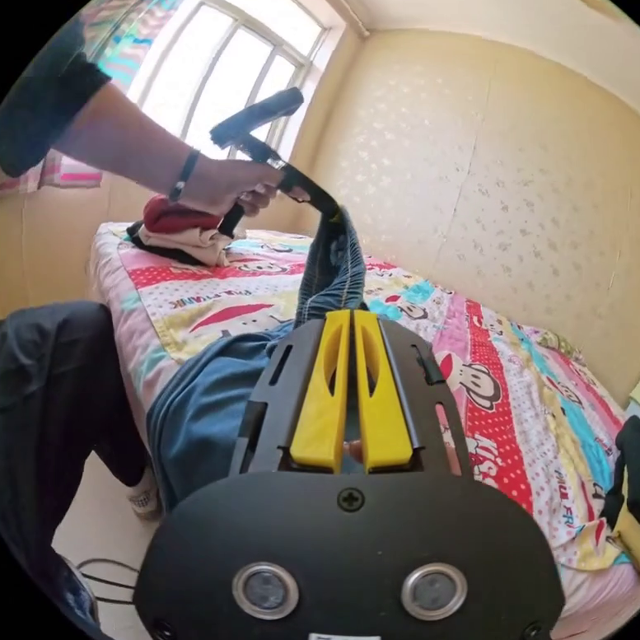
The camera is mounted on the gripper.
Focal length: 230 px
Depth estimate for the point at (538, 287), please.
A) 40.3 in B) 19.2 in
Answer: A) 40.3 in
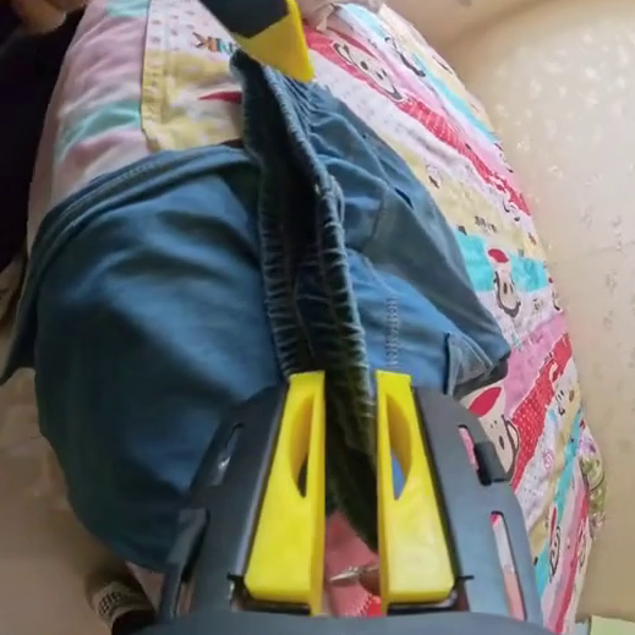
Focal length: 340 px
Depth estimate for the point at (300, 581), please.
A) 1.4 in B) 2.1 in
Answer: B) 2.1 in
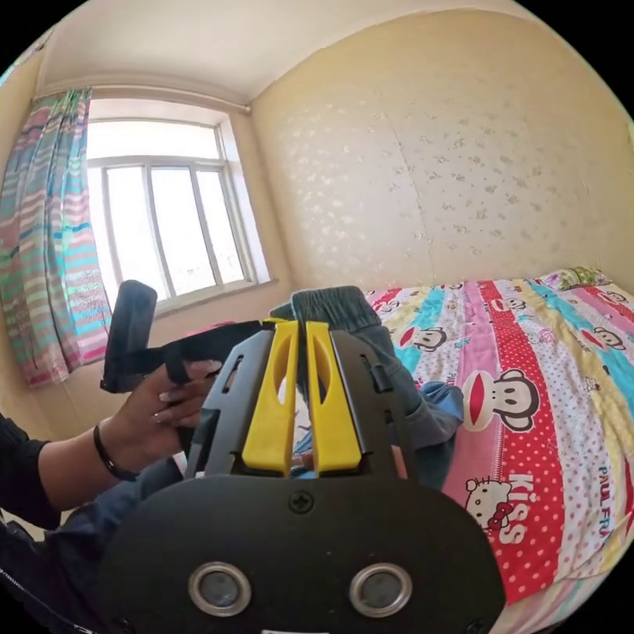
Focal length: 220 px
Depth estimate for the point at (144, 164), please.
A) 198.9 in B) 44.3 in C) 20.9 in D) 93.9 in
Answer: B) 44.3 in
